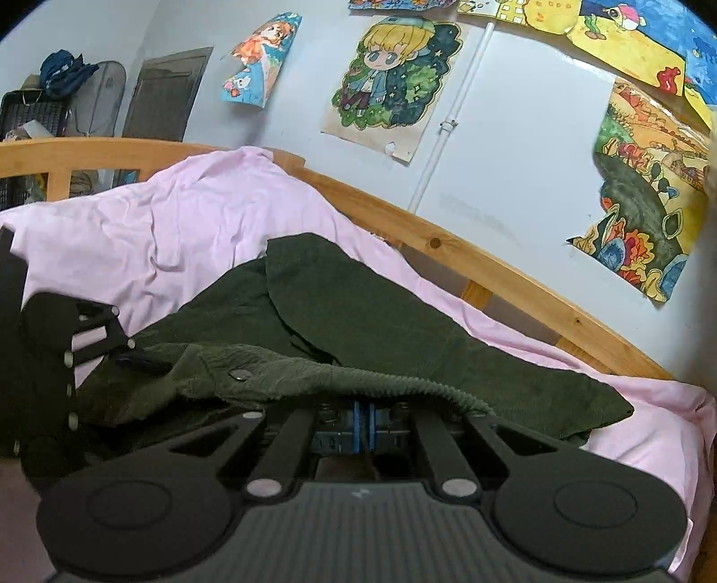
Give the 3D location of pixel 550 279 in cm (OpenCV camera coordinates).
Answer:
(37.1, -6.2, 59.7)

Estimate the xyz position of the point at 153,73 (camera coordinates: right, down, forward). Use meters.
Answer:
(-1.200, -1.326, 1.220)

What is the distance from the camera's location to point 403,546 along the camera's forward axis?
41mm

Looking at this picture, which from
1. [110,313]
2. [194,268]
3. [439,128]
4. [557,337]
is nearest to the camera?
[110,313]

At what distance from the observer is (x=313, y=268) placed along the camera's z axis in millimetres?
541

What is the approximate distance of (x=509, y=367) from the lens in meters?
0.438

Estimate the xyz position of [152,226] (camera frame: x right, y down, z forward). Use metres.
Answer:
(-0.345, -0.135, 0.445)

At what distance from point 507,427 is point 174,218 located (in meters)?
0.567

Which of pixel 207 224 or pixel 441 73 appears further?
pixel 441 73

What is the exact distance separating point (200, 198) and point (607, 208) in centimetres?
77.7

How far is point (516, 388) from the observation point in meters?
0.398

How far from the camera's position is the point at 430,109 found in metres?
0.675

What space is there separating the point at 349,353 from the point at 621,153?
64.2 cm

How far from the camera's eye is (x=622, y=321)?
0.520 meters

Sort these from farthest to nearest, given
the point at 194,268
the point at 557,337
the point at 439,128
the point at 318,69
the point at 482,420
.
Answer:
the point at 318,69 → the point at 439,128 → the point at 557,337 → the point at 194,268 → the point at 482,420

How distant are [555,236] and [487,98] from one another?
1.117 ft

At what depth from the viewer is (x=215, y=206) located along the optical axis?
53.5cm

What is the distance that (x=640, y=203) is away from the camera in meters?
0.462

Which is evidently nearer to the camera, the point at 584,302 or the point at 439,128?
the point at 584,302

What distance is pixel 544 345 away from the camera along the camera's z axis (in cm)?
53.4

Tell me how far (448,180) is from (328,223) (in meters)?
0.288

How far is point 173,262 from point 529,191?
666 mm

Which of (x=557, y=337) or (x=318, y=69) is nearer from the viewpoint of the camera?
(x=557, y=337)
